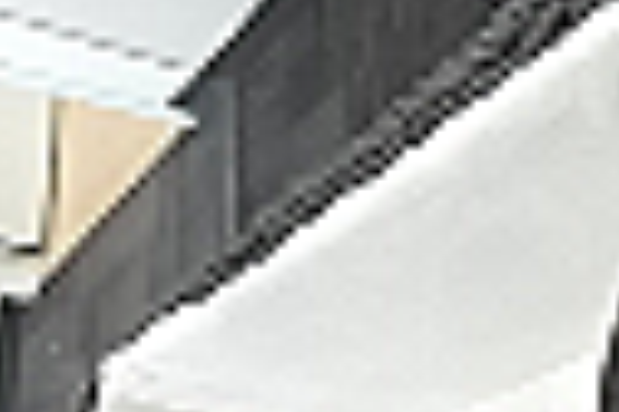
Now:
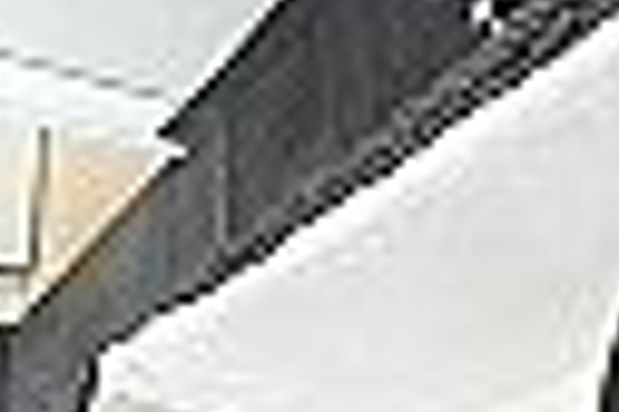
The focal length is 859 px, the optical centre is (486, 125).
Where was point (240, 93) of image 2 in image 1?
[250, 63]
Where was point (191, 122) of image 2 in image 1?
[201, 93]
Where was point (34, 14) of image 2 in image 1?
out of view
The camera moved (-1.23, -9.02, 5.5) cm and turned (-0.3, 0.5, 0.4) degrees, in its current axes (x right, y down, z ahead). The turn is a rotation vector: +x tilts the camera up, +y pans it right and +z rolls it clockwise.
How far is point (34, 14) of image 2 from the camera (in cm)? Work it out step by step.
In image 1: out of view, so can't triangulate
Depth by eye ≈ 177.8 cm
